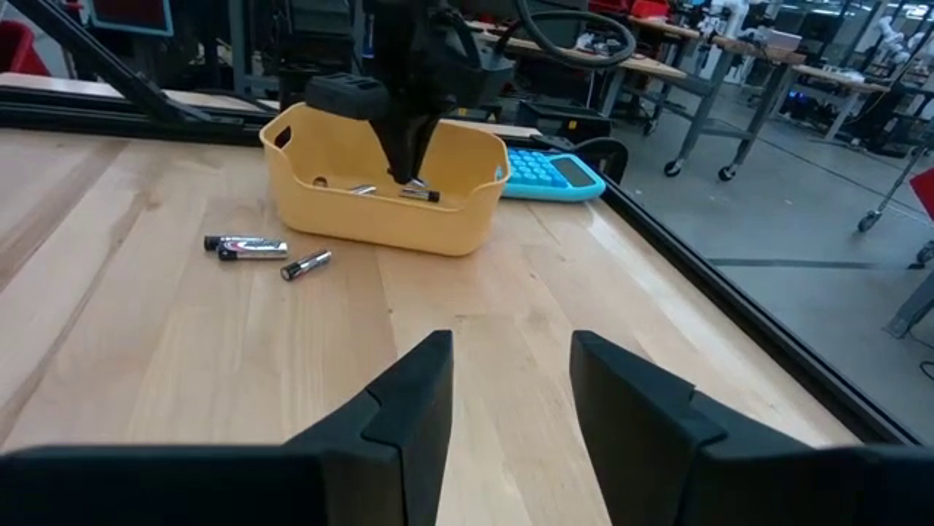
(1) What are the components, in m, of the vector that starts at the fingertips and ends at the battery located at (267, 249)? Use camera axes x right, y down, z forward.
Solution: (-0.167, -0.030, 0.256)
